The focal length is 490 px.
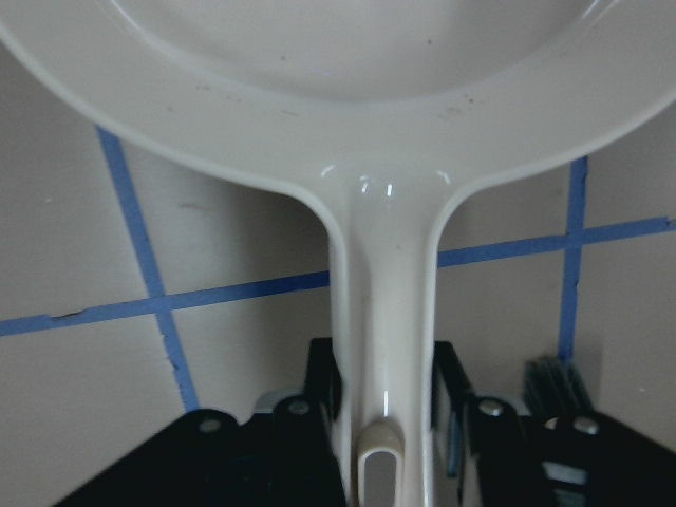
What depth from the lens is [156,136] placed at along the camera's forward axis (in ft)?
0.423

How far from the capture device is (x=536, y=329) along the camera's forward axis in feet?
1.008

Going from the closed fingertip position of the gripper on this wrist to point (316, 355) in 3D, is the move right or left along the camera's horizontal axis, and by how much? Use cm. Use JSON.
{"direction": "left", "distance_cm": 2.0}

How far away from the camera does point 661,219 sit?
28.2cm

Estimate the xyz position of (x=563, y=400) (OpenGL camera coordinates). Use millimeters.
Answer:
(134, -92, -305)

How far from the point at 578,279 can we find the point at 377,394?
197 mm

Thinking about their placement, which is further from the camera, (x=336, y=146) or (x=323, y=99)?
(x=323, y=99)

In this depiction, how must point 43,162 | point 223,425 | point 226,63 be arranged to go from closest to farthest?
point 223,425 < point 226,63 < point 43,162

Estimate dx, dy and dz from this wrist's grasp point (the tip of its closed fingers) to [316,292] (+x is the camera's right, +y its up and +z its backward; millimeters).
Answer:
(-29, 15, -129)

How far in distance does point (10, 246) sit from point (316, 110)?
7.77 inches

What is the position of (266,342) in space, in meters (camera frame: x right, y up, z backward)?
(-0.048, -0.055, -0.299)

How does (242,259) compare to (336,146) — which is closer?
(336,146)

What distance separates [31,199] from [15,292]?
5.8 centimetres

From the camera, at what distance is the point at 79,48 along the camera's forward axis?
5.35 inches

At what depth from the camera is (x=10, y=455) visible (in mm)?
322

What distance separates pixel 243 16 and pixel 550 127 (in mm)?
107

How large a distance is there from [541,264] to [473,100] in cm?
15.1

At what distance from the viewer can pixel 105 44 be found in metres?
0.146

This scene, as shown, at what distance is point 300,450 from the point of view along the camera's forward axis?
9.2cm

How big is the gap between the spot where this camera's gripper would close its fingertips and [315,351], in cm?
2.7

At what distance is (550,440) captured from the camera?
106mm

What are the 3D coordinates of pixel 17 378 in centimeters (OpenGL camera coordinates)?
(-20.0, -7.7, -29.8)

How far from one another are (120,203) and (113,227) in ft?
0.049

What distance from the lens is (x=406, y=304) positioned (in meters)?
0.141

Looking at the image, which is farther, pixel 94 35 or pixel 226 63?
pixel 226 63

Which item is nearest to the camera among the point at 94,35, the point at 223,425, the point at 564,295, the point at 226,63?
the point at 223,425

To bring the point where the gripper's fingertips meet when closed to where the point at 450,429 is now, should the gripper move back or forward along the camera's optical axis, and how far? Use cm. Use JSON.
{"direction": "back", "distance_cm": 3.3}
